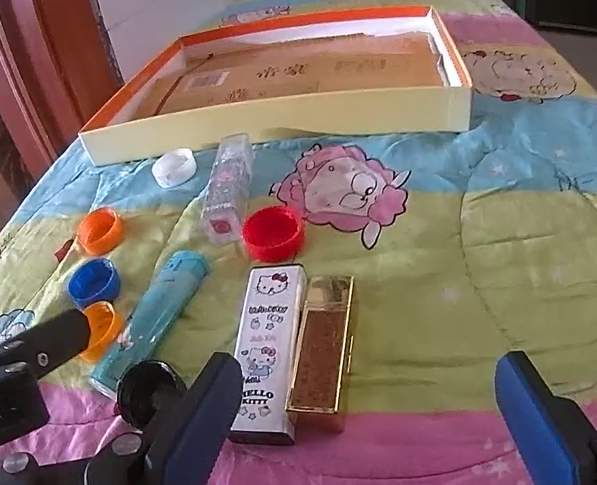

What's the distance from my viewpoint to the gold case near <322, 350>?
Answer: 14.8 cm
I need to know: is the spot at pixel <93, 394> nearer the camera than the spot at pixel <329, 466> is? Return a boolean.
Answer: false
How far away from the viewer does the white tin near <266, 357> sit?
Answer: 15.6 cm
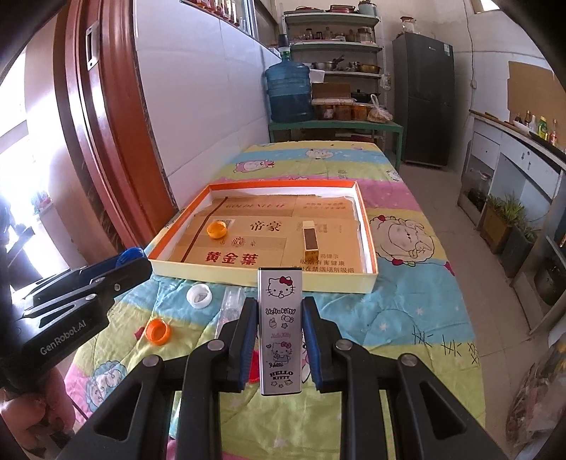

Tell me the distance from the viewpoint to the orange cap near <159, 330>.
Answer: 21.3 cm
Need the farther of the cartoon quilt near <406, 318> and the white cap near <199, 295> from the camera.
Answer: the white cap
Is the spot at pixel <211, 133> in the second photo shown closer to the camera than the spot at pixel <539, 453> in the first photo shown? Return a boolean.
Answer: false
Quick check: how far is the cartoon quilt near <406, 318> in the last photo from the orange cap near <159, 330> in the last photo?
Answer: 28.1 cm
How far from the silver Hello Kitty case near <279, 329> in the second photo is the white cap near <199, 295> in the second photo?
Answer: 17.3 cm
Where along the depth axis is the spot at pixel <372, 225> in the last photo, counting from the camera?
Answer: 32.4 cm
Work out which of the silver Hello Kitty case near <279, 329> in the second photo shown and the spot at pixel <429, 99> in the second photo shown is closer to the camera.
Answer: the silver Hello Kitty case near <279, 329> in the second photo shown
